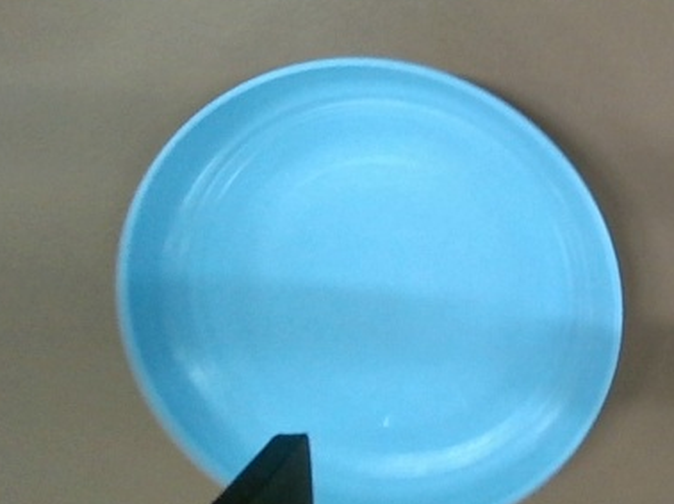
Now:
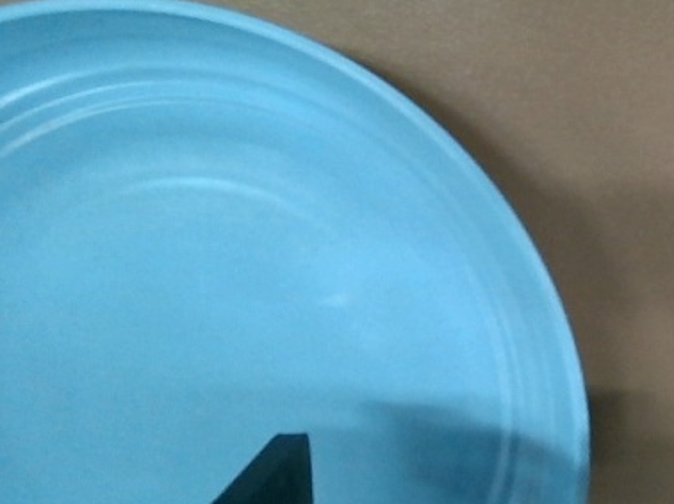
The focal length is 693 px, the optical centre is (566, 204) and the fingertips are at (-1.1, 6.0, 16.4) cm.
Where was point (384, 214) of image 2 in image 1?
[494, 177]
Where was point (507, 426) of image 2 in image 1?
[571, 316]
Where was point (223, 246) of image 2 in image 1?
[396, 200]
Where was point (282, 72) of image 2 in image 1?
[427, 92]
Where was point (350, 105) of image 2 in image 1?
[469, 110]
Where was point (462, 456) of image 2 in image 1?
[545, 336]
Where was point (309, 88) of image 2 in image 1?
[448, 102]
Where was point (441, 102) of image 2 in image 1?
[526, 105]
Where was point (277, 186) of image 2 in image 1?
[429, 160]
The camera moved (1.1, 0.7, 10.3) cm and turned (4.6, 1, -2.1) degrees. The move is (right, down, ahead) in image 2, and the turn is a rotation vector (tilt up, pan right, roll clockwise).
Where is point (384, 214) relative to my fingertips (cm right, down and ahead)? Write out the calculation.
In image 1: (494, 177)
Lens distortion: small
Corrected for the turn = (494, 177) rotated by (-4.6, -1, 2.1) degrees = (482, 230)
Shift in x = 482 - 384 = 98 px
Pixels from centre = 482 - 566 = -84 px
Depth = (focal length * move right - pixels from centre * move ahead) / shift = (693 * 1.1 - (-84) * 10.3) / 98 = (762.3 - (-865.2)) / 98 = 1627.5 / 98 = 16.6 cm
Right of the camera = (x - centre x) * depth / focal length = (384 - 566) * 16.6 / 693 = -4.4 cm
Down from the camera = (y - centre y) * depth / focal length = (214 - 204) * 16.6 / 693 = 0.2 cm
From the fingertips = (right, down, depth) - fingertips = (-4.4, 0.2, 16.6) - (-1.1, 6.0, 16.4) = (-3.3, -5.8, 0.2) cm
Would the fingertips close on that exact spot? no
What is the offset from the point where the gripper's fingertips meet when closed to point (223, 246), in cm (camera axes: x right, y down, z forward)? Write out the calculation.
In image 1: (396, 200)
Lens distortion: small
Corrected for the turn = (396, 200) rotated by (-4.6, -1, 2.1) degrees = (382, 249)
Shift in x = 382 - 223 = 159 px
Pixels from centre = 382 - 566 = -184 px
Depth = (focal length * move right - pixels from centre * move ahead) / shift = (693 * 1.1 - (-184) * 10.3) / 159 = (762.3 - (-1895.2)) / 159 = 2657.5 / 159 = 16.7 cm
Right of the camera = (x - centre x) * depth / focal length = (223 - 566) * 16.7 / 693 = -8.3 cm
Down from the camera = (y - centre y) * depth / focal length = (246 - 204) * 16.7 / 693 = 1.0 cm
From the fingertips = (right, down, depth) - fingertips = (-8.3, 1.0, 16.7) - (-1.1, 6.0, 16.4) = (-7.2, -5.0, 0.3) cm
Would the fingertips close on that exact spot? no
